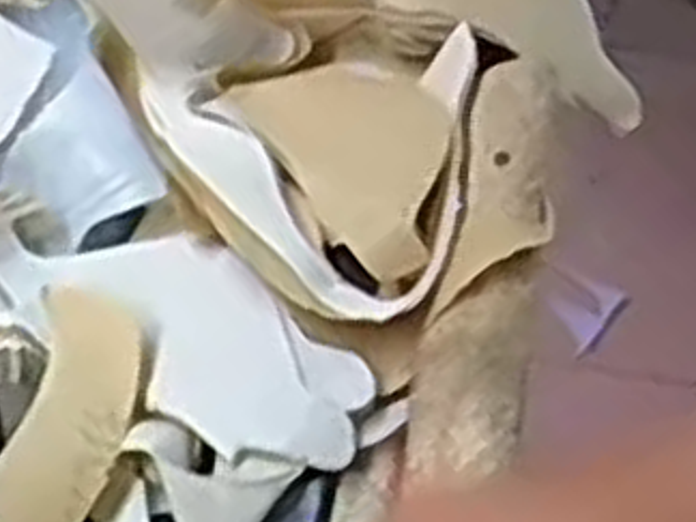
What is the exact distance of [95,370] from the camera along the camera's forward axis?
1.879 feet

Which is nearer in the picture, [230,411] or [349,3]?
[230,411]

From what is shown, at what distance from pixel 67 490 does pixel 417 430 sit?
127mm

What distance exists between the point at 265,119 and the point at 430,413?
0.152 meters

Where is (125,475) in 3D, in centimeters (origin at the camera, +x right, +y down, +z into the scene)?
(-8.2, 7.9, 57.4)

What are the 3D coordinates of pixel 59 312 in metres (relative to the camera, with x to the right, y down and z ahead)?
(-0.108, 0.019, 0.580)

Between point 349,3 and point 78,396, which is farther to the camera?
point 349,3

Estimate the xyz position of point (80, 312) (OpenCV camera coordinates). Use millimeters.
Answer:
(-100, 19, 581)

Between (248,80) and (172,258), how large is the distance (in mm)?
90

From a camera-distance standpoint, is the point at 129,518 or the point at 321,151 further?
the point at 321,151

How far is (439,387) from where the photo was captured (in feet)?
1.823

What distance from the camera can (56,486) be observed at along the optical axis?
0.556 meters

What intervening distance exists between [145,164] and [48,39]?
88 mm

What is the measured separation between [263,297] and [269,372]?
0.109ft

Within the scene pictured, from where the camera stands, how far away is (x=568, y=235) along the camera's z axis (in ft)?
6.247

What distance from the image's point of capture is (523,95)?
62.7 centimetres

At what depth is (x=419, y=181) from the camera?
1.999 ft

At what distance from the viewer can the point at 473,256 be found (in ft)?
1.944

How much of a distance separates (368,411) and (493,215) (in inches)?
3.58

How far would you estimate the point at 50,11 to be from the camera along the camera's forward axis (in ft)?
2.241

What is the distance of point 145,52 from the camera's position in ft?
2.210
